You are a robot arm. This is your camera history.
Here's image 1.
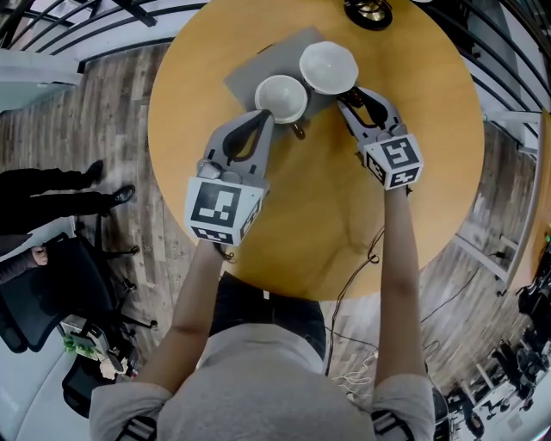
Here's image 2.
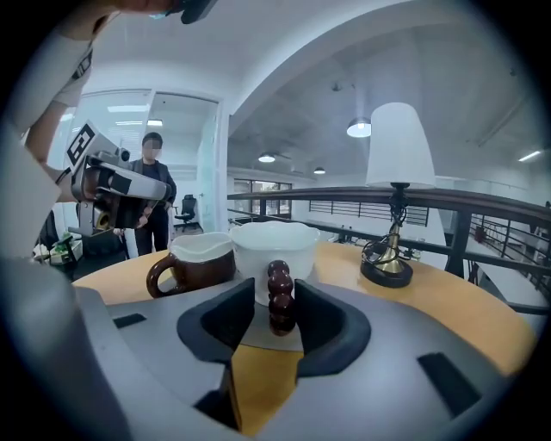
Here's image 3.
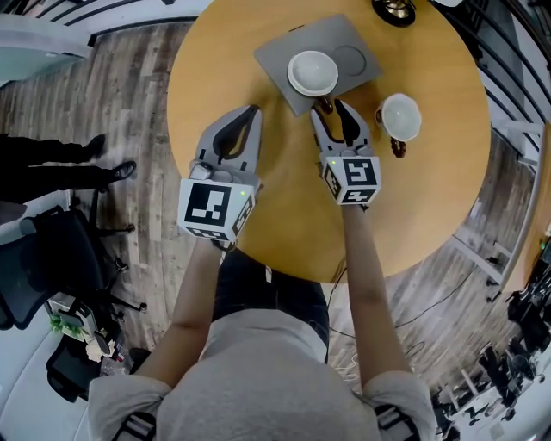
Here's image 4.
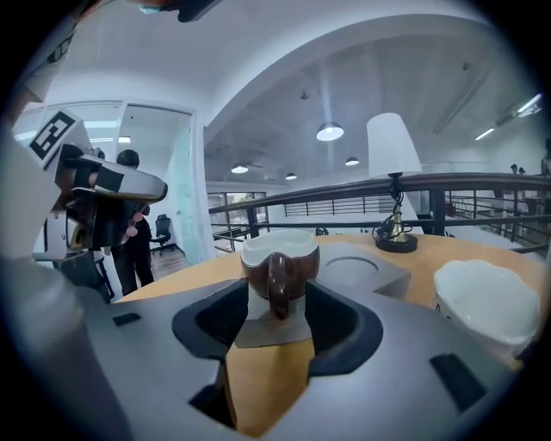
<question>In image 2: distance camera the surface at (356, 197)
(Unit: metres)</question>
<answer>Approx. 0.6 m</answer>
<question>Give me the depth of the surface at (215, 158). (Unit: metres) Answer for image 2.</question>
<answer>Approx. 1.5 m</answer>
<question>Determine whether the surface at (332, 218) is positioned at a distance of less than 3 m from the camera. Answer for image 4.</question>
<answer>Nope</answer>
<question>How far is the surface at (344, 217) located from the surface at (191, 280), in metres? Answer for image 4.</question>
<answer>Approx. 6.1 m</answer>
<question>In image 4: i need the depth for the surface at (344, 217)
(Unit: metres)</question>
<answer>Approx. 5.4 m</answer>
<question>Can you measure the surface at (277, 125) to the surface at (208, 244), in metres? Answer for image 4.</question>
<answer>Approx. 3.6 m</answer>
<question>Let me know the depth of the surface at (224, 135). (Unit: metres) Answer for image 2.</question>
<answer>Approx. 1.5 m</answer>
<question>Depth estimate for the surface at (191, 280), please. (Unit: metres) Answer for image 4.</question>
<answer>Approx. 0.3 m</answer>
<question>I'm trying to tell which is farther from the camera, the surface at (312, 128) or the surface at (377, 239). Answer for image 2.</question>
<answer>The surface at (312, 128)</answer>
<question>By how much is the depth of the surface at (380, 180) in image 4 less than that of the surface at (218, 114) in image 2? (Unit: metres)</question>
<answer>0.8 m</answer>
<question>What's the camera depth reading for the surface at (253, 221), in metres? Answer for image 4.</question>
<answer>Approx. 1.2 m</answer>
